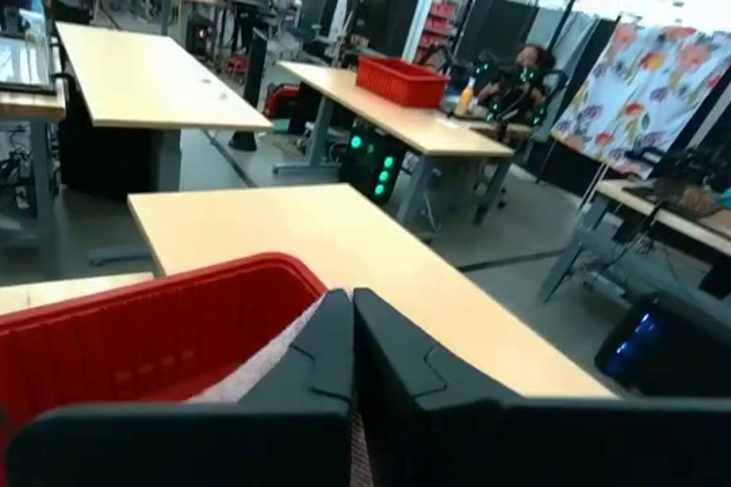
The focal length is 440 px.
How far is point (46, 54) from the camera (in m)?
2.157
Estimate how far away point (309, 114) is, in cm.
418.7
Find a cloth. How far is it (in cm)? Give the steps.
Position in the image: (661, 66)
Endpoints: (600, 59), (690, 115)
Apparent size = √((690 - 600)² + (115 - 59)²) = 106 px
Physical size ≈ 77.4 cm
Depth = focal length · physical size / apparent size = 440 · 77.4 / 106 = 321.3 cm
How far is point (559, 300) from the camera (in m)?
2.769
